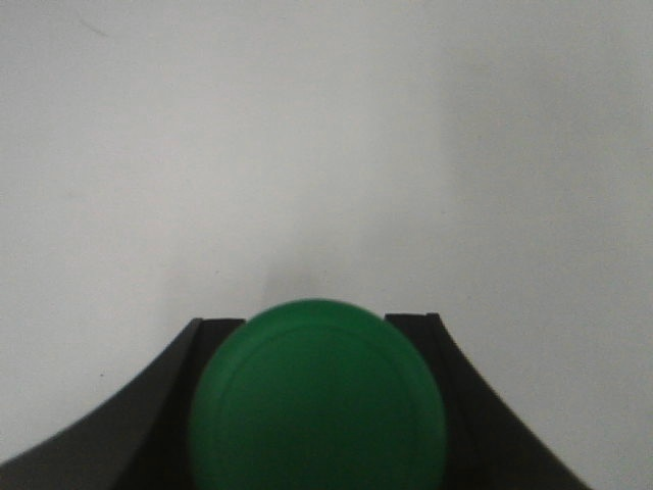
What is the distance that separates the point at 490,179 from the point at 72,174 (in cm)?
14.8

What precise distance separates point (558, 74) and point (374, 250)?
0.10 m

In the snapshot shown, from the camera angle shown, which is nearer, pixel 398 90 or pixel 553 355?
pixel 553 355

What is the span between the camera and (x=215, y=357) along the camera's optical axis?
0.273 feet

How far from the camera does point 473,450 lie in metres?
0.07

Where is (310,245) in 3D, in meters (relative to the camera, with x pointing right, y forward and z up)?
(-0.001, 0.174, -0.008)

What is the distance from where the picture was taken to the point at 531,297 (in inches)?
6.75

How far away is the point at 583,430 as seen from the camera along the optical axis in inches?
6.34

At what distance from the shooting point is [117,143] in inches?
7.18

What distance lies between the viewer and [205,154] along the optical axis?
18.2 cm

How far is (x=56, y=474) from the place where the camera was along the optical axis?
0.209 feet

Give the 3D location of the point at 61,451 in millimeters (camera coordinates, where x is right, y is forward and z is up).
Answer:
(-34, 68, -31)

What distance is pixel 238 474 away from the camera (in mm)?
73

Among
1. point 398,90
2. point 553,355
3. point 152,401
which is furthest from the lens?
point 398,90

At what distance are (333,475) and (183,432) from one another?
0.03 metres

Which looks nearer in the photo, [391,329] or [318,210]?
[391,329]

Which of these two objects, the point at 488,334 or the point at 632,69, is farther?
the point at 632,69

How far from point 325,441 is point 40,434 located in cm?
12.7

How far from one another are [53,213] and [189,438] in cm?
12.5

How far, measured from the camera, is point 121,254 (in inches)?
6.77

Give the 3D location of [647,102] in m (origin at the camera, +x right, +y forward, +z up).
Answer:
(0.125, 0.191, 0.045)

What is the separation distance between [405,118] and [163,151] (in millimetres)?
89

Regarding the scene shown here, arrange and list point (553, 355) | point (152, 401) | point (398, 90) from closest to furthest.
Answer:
1. point (152, 401)
2. point (553, 355)
3. point (398, 90)
